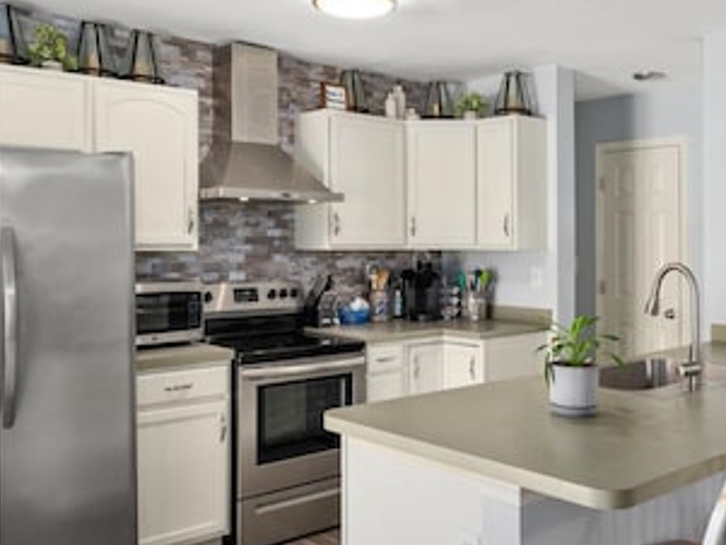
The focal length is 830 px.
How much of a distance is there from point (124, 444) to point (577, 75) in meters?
3.50

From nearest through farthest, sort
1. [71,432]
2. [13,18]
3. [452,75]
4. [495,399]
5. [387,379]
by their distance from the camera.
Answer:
[495,399]
[71,432]
[13,18]
[387,379]
[452,75]

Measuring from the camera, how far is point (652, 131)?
5487mm

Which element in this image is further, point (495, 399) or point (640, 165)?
point (640, 165)

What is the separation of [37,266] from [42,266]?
0.02 m

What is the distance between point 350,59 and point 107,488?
268 cm

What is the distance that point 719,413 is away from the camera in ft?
7.38

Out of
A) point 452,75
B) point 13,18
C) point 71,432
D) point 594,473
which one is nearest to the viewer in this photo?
point 594,473

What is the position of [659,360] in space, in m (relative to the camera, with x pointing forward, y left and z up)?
(3.20, -1.17, -0.35)

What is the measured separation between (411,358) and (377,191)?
1.00 m

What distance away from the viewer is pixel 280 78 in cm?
462

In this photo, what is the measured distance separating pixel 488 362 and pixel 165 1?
7.91 feet

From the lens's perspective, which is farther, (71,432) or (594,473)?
(71,432)

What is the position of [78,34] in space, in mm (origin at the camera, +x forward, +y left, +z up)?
(3905, 1318, 1106)

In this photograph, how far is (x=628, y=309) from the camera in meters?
5.64

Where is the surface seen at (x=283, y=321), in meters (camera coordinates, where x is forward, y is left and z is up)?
(4.61, 0.44, -0.27)

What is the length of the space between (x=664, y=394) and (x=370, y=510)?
1.00 m

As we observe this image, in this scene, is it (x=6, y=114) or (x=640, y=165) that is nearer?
(x=6, y=114)

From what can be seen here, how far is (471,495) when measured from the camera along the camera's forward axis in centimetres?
192

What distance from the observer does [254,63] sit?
14.2 feet

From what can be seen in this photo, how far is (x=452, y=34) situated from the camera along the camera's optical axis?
4.08 meters

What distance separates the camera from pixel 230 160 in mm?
4184

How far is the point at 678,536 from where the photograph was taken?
2.26 metres
